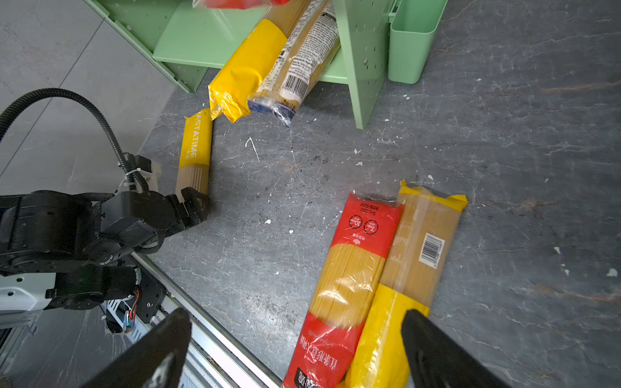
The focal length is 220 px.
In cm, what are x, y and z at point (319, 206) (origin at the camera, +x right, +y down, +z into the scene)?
(3.6, 2.1, 39.2)

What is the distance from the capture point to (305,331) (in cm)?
31.4

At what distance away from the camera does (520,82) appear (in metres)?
0.34

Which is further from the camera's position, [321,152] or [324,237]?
[321,152]

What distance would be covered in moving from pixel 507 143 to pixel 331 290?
0.33 meters

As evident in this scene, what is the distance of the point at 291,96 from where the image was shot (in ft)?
0.95

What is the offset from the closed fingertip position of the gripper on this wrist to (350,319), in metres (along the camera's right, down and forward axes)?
(0.070, 0.110, 0.202)

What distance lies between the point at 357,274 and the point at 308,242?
0.10 m

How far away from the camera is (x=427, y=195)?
315 mm

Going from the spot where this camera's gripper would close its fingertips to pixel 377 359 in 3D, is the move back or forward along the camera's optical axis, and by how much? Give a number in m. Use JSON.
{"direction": "forward", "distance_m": 0.169}

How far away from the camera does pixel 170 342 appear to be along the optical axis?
7.7cm

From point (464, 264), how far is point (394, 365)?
6.16 inches

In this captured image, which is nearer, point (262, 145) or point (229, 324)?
point (229, 324)

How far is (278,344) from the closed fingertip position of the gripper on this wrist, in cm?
31.3

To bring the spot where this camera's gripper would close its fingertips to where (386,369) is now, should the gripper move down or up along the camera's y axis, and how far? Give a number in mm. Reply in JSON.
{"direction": "down", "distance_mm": 144}

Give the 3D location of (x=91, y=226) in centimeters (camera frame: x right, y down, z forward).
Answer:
(-25.4, 3.7, 26.6)

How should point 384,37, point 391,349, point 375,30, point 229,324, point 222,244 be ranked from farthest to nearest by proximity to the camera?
point 222,244 > point 229,324 > point 384,37 > point 375,30 > point 391,349

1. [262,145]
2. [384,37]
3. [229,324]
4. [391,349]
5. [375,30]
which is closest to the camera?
[391,349]

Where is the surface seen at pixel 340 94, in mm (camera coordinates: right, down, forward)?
(84, -190, 443)

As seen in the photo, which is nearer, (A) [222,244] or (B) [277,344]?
(B) [277,344]

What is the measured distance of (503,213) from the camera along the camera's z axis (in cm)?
29.9

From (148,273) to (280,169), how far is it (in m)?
0.36

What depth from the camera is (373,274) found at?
0.30 m

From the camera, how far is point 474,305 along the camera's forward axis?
0.28 m

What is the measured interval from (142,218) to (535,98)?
57.2 cm

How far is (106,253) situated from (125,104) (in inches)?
20.92

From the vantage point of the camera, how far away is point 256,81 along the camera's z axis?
0.32 meters
